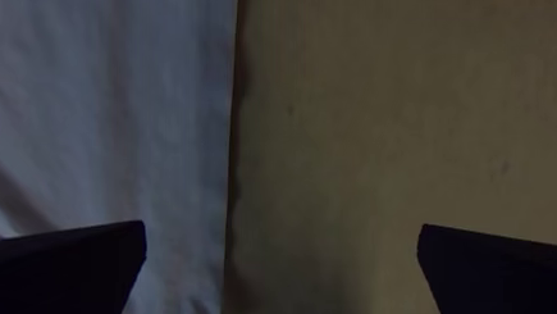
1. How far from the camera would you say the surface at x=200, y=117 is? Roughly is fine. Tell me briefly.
The surface at x=200, y=117 sits 9 in from the camera.
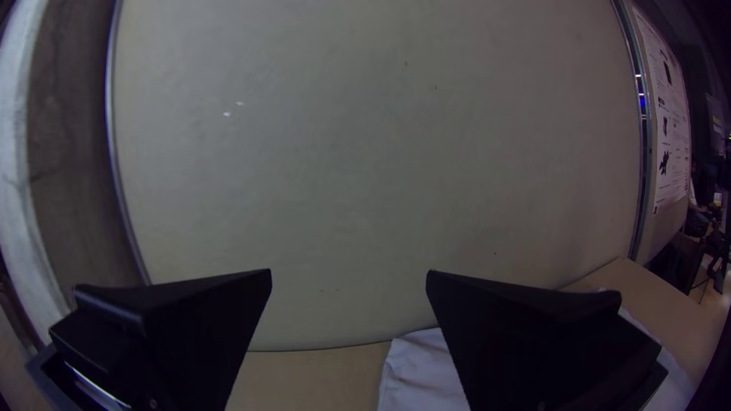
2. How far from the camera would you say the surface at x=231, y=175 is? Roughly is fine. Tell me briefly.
The surface at x=231, y=175 sits 16 in from the camera.
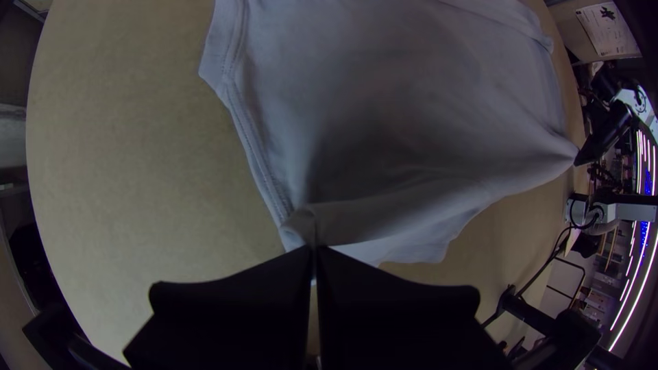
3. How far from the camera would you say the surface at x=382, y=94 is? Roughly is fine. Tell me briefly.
The surface at x=382, y=94 sits 7 in from the camera.
